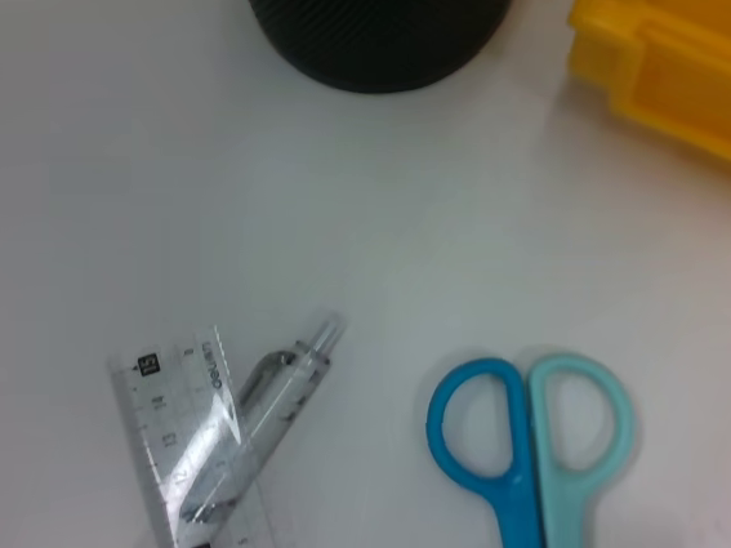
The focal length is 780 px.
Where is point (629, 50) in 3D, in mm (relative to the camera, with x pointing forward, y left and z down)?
(165, -56, -47)

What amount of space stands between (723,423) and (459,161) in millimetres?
100

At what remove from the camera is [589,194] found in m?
0.218

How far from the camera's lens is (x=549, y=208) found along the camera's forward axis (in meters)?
0.219

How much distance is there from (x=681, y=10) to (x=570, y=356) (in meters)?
0.103

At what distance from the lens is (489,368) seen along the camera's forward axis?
0.207 meters

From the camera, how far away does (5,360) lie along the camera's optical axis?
8.86 inches

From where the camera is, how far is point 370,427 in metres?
0.211

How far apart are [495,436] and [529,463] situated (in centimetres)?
1.1

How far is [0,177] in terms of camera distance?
23.7 cm

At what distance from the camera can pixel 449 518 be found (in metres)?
0.204

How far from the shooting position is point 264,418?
0.210 meters

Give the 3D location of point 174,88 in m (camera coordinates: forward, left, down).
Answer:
(0.237, 0.057, -0.056)

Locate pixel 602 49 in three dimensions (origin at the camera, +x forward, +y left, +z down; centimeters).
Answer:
(17.4, -5.3, -5.0)

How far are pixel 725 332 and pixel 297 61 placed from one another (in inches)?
5.51

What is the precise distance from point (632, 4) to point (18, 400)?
187mm

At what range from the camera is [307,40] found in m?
0.208

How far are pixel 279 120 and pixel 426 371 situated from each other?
0.281 ft
